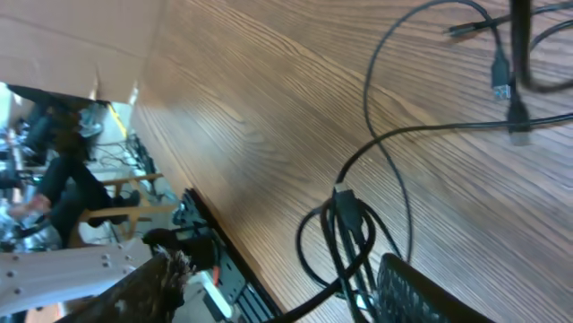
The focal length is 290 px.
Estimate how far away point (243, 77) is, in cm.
54.2
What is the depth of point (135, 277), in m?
0.073
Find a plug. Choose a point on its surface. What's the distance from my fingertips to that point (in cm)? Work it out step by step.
Where the fingertips would meet: at (283, 267), depth ≈ 9.5 cm
Plug: at (500, 66), depth ≈ 28.6 cm
Ahead = object depth - fingertip depth = 28.6 - 9.5 = 19.1 cm
Right of the fingertips ≈ 21.5 cm
Down from the fingertips ≈ -12.8 cm
Total distance = sqrt(ahead^2 + right^2 + down^2) = sqrt(19.1^2 + 21.5^2 + (-12.8)^2) = 31.5 cm
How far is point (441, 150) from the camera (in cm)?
31.8
